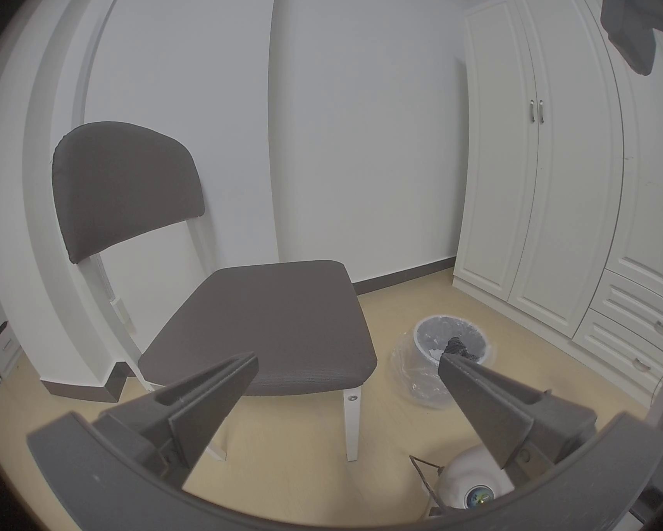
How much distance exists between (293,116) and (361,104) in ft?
1.12

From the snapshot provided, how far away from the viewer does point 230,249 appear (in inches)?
23.33

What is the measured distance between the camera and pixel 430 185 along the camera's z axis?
1.10m

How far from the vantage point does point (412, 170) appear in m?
1.02

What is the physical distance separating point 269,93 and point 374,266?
102.6 centimetres

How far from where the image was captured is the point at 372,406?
572 millimetres

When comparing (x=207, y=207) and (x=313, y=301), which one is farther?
(x=207, y=207)

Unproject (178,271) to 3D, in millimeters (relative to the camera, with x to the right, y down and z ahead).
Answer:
(-461, 21, 521)

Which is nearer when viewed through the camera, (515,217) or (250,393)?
(250,393)

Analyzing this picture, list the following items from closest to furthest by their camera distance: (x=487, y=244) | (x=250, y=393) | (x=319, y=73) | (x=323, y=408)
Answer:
1. (x=250, y=393)
2. (x=323, y=408)
3. (x=319, y=73)
4. (x=487, y=244)

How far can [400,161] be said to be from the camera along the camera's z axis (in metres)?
0.97

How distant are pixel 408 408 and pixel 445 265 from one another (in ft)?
3.90

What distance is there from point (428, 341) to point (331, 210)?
0.70 metres

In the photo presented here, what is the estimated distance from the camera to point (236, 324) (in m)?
0.32

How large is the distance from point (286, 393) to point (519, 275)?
113.8 centimetres

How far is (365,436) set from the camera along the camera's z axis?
481mm

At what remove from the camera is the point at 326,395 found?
0.63 m

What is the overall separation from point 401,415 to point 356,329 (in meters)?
0.47

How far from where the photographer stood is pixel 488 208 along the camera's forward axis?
2.824ft

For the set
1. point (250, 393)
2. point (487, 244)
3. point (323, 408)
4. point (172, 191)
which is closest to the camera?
point (250, 393)

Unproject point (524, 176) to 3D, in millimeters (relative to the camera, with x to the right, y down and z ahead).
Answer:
(889, -411, 632)

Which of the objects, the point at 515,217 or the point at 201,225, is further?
the point at 515,217

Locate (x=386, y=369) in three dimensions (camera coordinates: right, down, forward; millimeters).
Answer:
(207, 402, 703)
